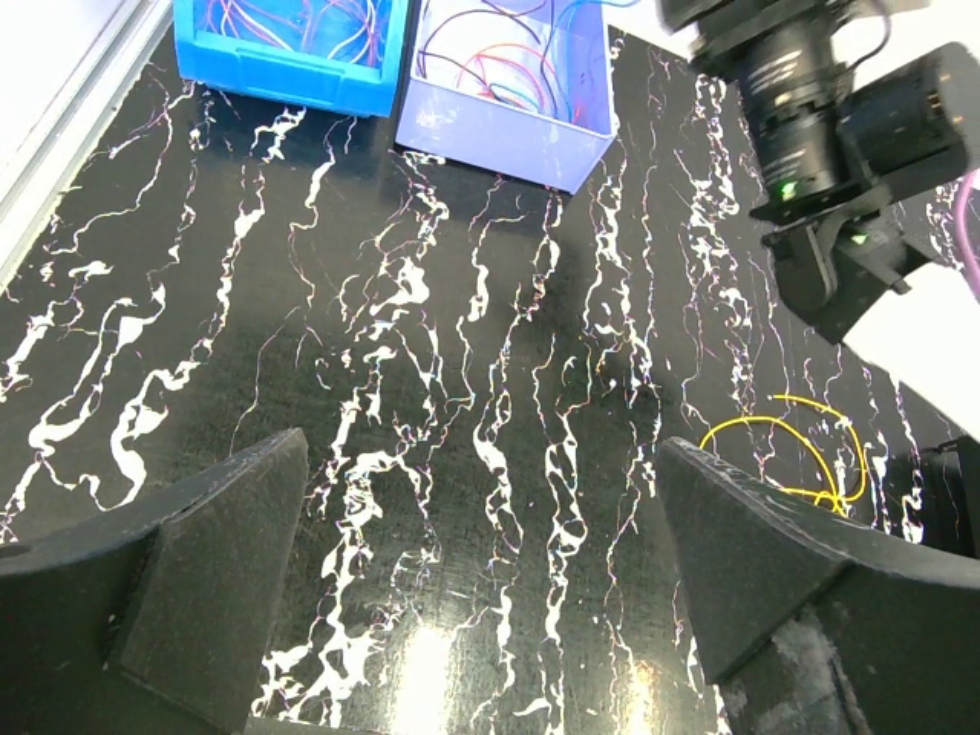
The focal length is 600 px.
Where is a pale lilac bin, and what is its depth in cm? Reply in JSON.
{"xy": [487, 133], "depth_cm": 47.8}
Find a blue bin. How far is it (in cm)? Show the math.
Position in the image: (247, 46)
Edges: (178, 58), (400, 58)
Span in pixels = 400 - 178 = 222 px
Real span ≈ 15.4 cm
Distance from the camera = focal length * real span / span in pixels = 600 * 15.4 / 222 = 41.6 cm
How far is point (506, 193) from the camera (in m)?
0.515
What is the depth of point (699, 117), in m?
0.649
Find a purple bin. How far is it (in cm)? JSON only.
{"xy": [545, 137], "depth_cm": 47.8}
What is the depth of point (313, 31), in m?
0.511
